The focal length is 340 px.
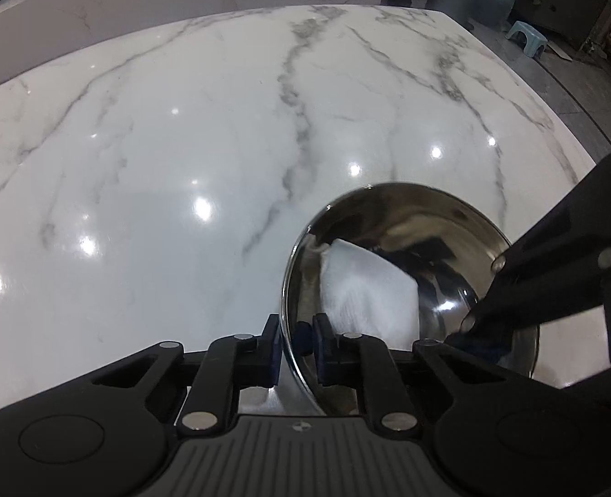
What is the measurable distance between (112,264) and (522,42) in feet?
7.63

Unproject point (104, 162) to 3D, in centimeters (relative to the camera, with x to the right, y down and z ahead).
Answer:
(-16.1, -6.9, 23.2)

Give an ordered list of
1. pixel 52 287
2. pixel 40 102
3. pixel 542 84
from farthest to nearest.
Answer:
1. pixel 542 84
2. pixel 40 102
3. pixel 52 287

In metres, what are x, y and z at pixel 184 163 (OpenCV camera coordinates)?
(-0.091, -0.064, 0.241)

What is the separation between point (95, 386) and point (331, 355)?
6.6 centimetres

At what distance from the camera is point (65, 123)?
0.25 metres

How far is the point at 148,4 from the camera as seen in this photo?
3.002 ft

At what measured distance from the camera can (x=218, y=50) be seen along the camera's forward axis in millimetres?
319

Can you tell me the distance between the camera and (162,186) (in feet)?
0.75

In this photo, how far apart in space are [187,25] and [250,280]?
34.7cm

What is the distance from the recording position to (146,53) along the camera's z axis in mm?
307

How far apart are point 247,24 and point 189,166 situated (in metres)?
0.24

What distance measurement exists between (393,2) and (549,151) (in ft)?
5.04

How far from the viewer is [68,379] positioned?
15.8cm

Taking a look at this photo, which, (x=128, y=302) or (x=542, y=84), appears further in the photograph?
(x=542, y=84)

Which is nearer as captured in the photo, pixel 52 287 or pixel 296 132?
pixel 52 287

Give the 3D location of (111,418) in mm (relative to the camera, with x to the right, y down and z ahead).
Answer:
(-40, 35, 56)

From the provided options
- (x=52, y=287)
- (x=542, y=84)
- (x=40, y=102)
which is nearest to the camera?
(x=52, y=287)

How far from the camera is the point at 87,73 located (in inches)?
11.14

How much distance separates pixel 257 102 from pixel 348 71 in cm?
11.5

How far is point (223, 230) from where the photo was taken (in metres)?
0.22

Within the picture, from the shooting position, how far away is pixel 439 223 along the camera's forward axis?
0.19m

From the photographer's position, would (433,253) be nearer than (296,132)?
Yes
